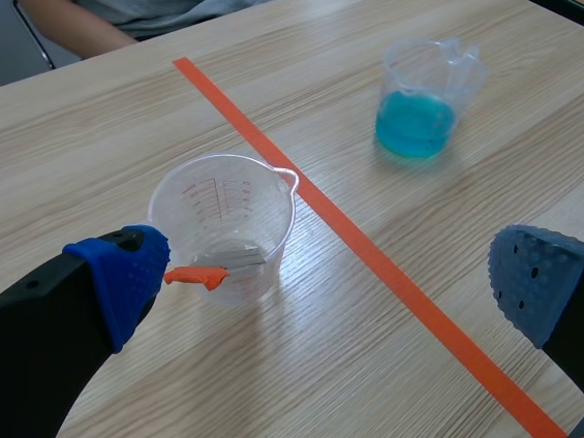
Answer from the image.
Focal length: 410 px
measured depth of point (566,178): 41.0 cm
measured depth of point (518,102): 48.2 cm
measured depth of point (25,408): 6.9 cm
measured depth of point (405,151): 40.3 cm
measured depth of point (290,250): 34.5 cm
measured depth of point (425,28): 57.5 cm
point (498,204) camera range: 38.5 cm
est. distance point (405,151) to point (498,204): 10.2 cm
